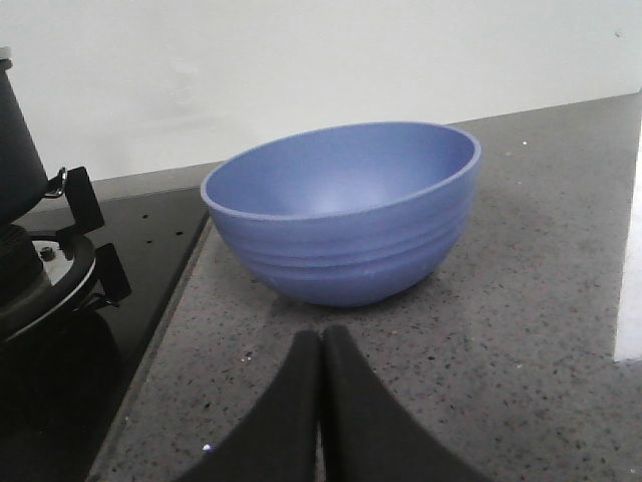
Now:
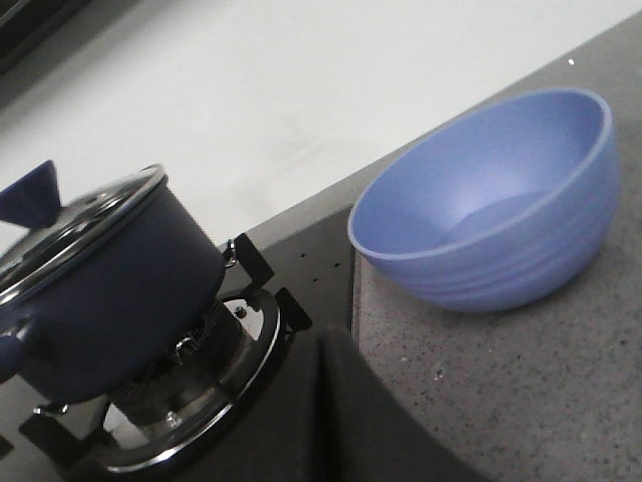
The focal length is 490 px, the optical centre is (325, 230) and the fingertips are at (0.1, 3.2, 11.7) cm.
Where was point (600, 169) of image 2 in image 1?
[458, 192]
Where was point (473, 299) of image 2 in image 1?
[306, 282]
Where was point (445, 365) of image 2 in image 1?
[257, 348]
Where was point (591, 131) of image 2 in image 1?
[459, 164]
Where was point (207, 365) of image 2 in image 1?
out of view
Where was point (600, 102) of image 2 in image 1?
[473, 140]
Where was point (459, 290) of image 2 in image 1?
[295, 268]
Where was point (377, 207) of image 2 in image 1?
[241, 176]
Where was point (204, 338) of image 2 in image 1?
out of view
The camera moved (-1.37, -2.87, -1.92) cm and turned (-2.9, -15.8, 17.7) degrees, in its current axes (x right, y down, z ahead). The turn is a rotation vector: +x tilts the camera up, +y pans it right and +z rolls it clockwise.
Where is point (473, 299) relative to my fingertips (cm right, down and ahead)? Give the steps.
In image 1: (306, 282)
Lens distortion: small
Corrected for the turn = (306, 282) rotated by (2.9, 15.8, -17.7) degrees = (455, 241)
Parallax in y = 241 - 299 = -58 px
Pixels from centre = 241 - 230 = 11 px
Depth = (focal length * move down - pixels from centre * move ahead) / parallax = (490 * (-2.87) - 11 * (-1.92)) / (-58) = (-1406.3 - (-21.12)) / (-58) = -1385.18 / (-58) = 23.9 cm
Right of the camera = (x - centre x) * depth / focal length = (473 - 325) * 23.9 / 490 = 7.2 cm
Down from the camera = (y - centre y) * depth / focal length = (299 - 230) * 23.9 / 490 = 3.4 cm
From the fingertips = (right, down, depth) - fingertips = (7.2, 3.4, 23.9) - (0.1, 3.2, 11.7) = (7.1, 0.2, 12.2) cm
Would closing now pinch that exact spot? no
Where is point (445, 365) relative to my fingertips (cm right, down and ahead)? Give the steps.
In image 1: (257, 348)
Lens distortion: small
Corrected for the turn = (257, 348) rotated by (2.9, 15.8, -17.7) degrees = (426, 317)
Parallax in y = 317 - 365 = -48 px
Pixels from centre = 317 - 230 = 87 px
Depth = (focal length * move down - pixels from centre * move ahead) / parallax = (490 * (-2.87) - 87 * (-1.92)) / (-48) = (-1406.3 - (-167.04)) / (-48) = -1239.26 / (-48) = 25.8 cm
Right of the camera = (x - centre x) * depth / focal length = (445 - 325) * 25.8 / 490 = 6.3 cm
Down from the camera = (y - centre y) * depth / focal length = (365 - 230) * 25.8 / 490 = 7.1 cm
From the fingertips = (right, down, depth) - fingertips = (6.3, 7.1, 25.8) - (0.1, 3.2, 11.7) = (6.2, 3.9, 14.1) cm
Would closing now pinch that exact spot? no
